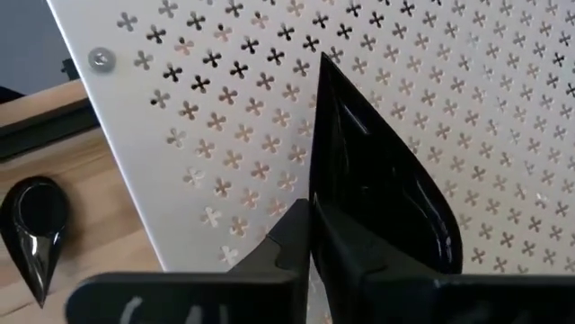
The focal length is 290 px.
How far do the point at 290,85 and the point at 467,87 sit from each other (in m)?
0.072

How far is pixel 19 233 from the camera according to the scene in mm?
224

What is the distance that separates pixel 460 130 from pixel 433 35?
3.9 cm

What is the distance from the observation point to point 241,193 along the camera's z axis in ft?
0.329

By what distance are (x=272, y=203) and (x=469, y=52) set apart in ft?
0.327

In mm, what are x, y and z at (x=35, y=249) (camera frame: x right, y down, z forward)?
(-198, 66, 225)

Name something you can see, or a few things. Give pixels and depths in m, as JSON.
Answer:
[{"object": "glossy black pointed plate", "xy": [377, 194], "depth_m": 0.108}, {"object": "white perforated metal stand", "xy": [503, 107], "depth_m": 0.118}]

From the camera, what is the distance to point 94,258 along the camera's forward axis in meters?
0.235

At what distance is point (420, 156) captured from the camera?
11.2 centimetres

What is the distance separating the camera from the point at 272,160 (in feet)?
0.337

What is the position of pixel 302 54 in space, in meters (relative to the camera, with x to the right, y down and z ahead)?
(0.005, -0.040, 0.106)

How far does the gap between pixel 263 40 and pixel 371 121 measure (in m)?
0.049

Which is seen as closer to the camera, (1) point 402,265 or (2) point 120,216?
(1) point 402,265

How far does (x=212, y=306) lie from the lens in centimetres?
3.5

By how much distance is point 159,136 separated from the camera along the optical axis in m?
0.098

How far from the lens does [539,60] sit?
0.121m

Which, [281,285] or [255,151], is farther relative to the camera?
[255,151]

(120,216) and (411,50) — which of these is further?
(120,216)
